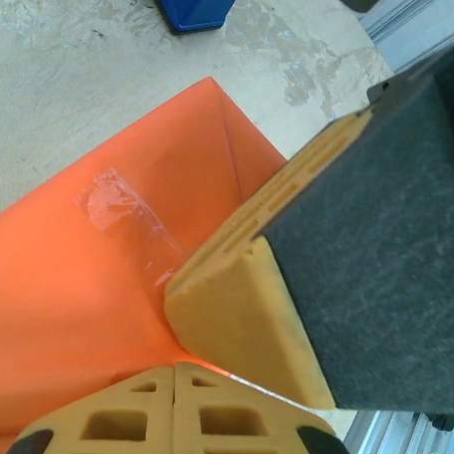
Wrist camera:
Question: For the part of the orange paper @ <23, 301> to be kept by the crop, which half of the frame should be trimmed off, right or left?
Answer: right

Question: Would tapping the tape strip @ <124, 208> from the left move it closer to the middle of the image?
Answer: yes

